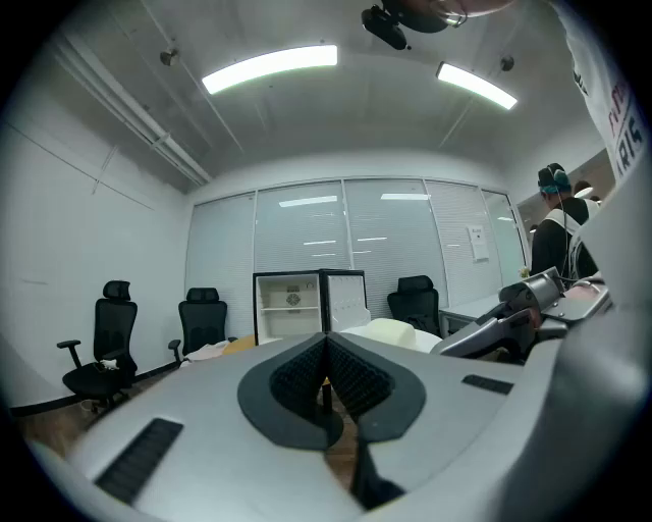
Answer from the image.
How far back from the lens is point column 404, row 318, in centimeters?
The camera is 118 centimeters from point column 404, row 318.
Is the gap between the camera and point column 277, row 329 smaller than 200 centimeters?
Yes.
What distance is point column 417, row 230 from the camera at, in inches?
61 inches.
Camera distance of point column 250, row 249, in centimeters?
Point column 250, row 249 sits about 160 centimeters away.
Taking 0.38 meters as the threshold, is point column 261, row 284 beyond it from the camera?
Yes.
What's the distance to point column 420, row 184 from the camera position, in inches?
Somewhere near 65 inches.
